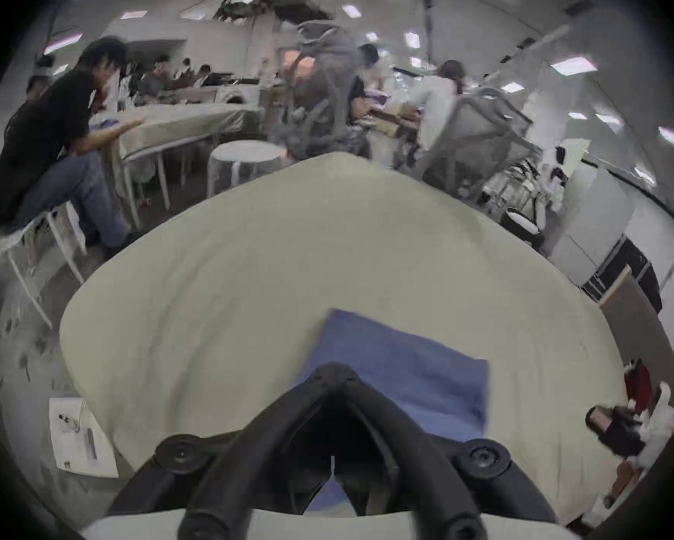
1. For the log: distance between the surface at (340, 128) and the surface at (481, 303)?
1.152 metres
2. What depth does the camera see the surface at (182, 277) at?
0.259 metres
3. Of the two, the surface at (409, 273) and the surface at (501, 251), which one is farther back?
the surface at (501, 251)
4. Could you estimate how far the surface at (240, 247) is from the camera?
0.331 metres
